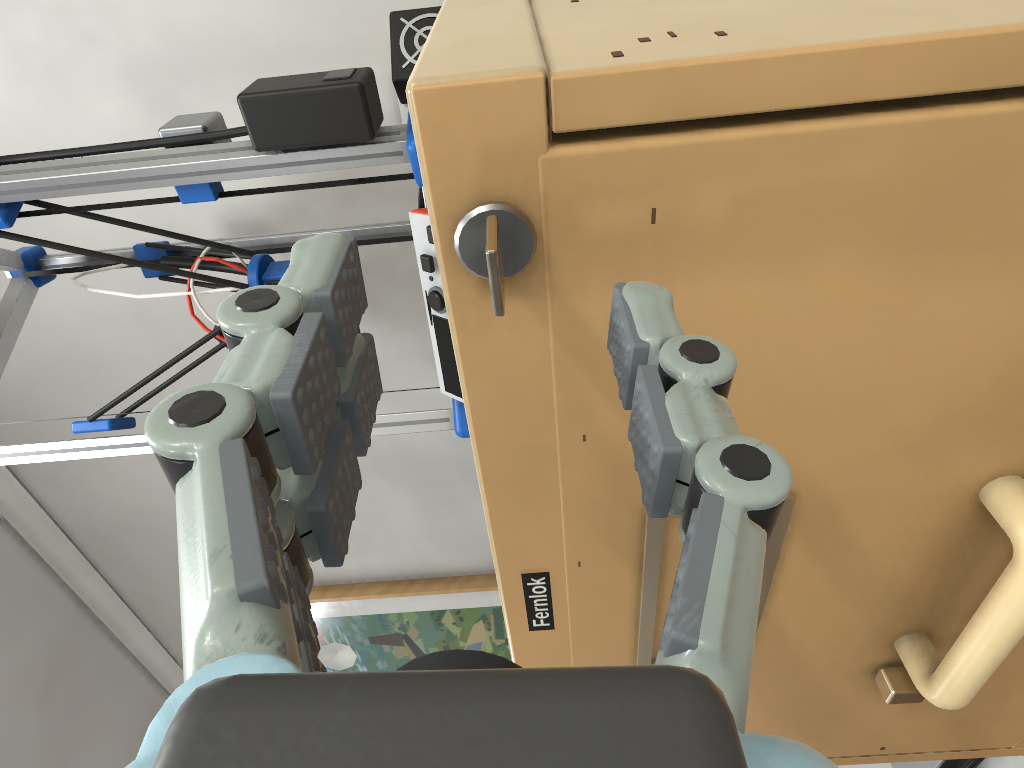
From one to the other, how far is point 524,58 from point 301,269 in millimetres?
87

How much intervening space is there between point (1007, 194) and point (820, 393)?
7.8 centimetres

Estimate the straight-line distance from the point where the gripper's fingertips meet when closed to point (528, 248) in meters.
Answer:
0.04

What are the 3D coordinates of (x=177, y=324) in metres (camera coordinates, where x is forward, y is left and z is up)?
(1.044, 0.561, 0.100)

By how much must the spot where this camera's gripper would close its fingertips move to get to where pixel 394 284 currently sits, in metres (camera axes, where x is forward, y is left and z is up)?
(0.858, 0.184, 0.149)

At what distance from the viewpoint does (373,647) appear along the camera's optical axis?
5.463 feet

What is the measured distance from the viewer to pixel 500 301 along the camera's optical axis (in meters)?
0.16

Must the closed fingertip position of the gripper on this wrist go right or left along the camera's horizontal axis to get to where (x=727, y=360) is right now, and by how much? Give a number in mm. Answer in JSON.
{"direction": "right", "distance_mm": 47}

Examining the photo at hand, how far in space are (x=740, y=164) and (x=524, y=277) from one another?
0.07 meters

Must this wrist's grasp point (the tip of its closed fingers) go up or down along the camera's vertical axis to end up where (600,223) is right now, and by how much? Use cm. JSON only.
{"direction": "up", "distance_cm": 3.4}

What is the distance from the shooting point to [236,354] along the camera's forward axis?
0.10 meters

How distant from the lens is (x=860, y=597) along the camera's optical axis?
30.2 cm

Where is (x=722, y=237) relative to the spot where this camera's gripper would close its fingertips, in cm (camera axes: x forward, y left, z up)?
(3.6, -6.6, 3.1)

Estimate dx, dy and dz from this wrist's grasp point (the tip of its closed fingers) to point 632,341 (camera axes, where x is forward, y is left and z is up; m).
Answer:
(-0.018, -0.030, -0.003)

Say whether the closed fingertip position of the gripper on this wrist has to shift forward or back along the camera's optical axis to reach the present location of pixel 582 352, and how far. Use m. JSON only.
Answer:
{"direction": "forward", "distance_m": 0.061}

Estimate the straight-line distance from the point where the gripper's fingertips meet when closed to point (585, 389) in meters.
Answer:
0.08

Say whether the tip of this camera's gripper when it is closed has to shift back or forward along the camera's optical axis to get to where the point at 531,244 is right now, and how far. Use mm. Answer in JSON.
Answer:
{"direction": "forward", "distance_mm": 33}

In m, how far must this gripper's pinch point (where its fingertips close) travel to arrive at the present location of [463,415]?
0.43

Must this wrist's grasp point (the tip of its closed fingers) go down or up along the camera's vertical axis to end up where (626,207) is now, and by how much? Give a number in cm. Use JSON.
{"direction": "up", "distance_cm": 3.8}

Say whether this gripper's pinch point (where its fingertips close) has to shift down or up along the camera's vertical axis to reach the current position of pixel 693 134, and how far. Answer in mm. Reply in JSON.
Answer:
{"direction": "up", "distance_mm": 54}
